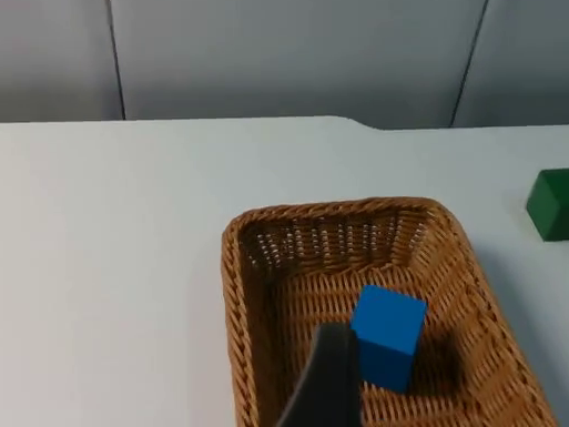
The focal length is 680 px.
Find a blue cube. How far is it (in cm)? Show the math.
Pixel: (388, 318)
Edges: (372, 383), (394, 292)
Apparent size = sqrt((394 - 372)**2 + (383 - 292)**2) = 94 px
Physical size ~ 6.8 cm
Distance from the camera = focal length * physical size / apparent size = 680 * 6.8 / 94 = 49.2 cm
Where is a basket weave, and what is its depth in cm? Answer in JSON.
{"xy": [300, 263], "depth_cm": 58.5}
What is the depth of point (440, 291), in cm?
55.6
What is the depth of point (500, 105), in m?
0.840
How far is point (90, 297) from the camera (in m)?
0.568
